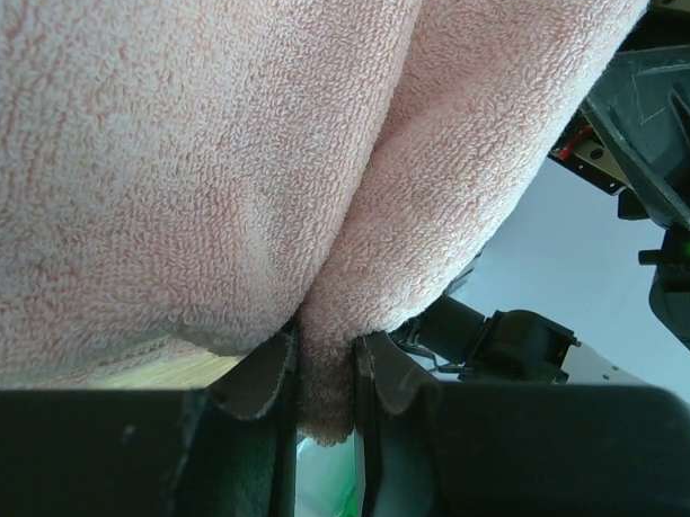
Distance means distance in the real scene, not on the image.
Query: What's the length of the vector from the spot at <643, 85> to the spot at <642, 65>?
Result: 0.6 centimeters
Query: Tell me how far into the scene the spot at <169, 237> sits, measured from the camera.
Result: 10.1 centimeters
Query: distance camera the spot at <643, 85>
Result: 14.0 centimeters
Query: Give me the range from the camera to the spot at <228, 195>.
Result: 10.9 centimeters
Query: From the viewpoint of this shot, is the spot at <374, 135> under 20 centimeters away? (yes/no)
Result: yes
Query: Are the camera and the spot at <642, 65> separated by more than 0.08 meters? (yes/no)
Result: yes
